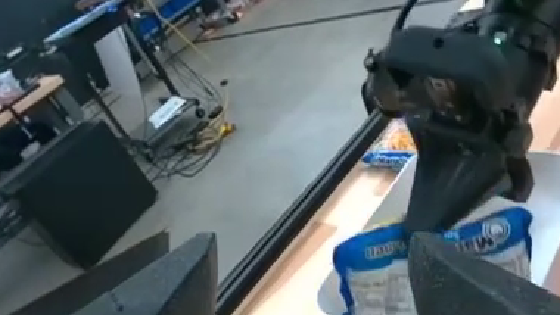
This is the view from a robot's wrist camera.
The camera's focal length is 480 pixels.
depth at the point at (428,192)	29 cm
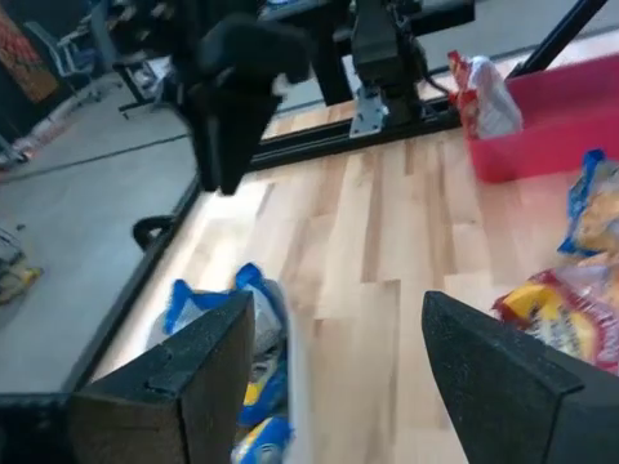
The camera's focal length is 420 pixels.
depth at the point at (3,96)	472 cm
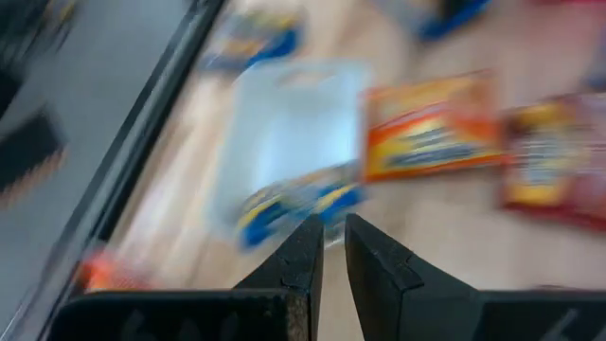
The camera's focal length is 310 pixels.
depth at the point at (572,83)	34 cm
